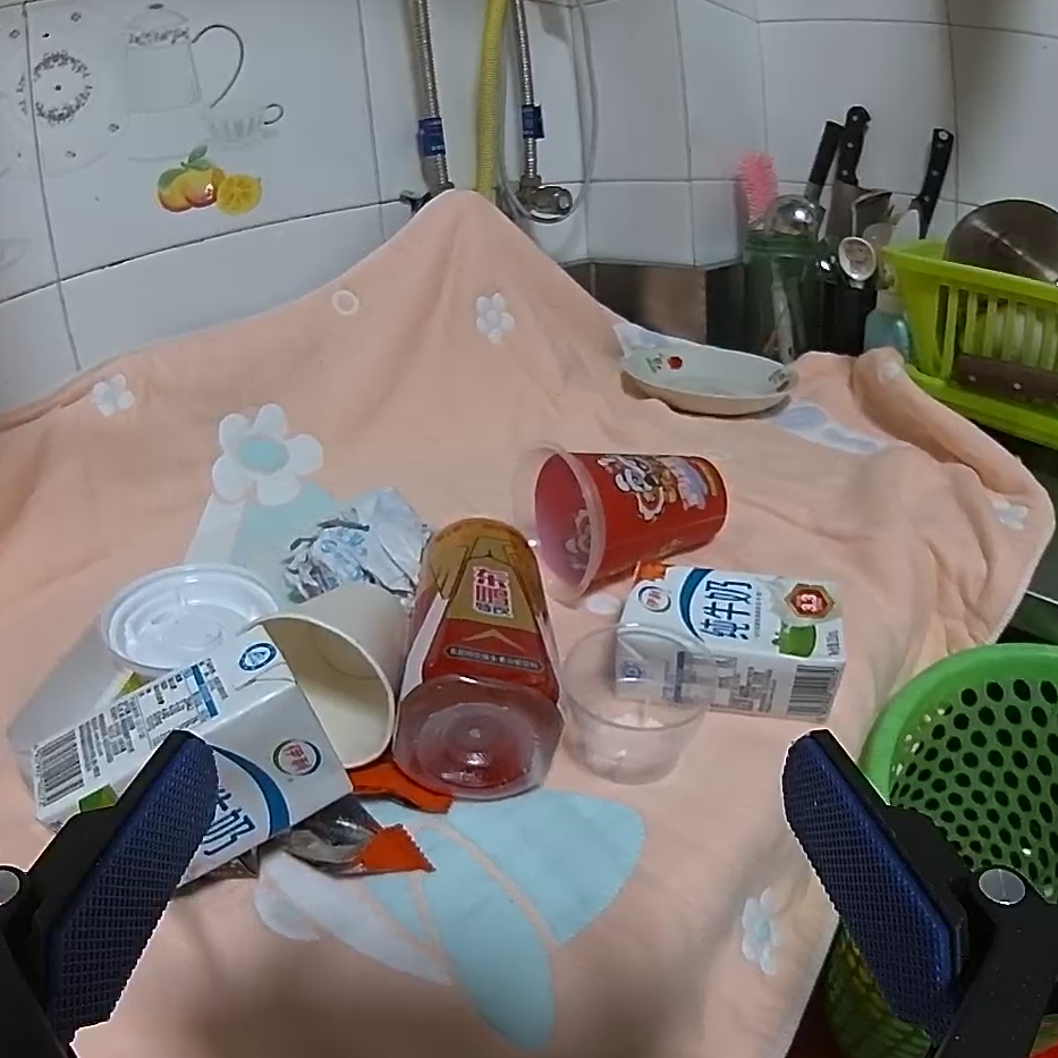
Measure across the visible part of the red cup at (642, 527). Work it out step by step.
Physical size ≈ 11.7 cm
Opposite edges: (533, 523), (719, 530)
Size in the image = sqrt((719 - 533)^2 + (530 - 523)^2) = 186 px
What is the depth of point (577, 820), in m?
0.271
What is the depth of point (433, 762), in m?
0.269
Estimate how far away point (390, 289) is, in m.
0.621
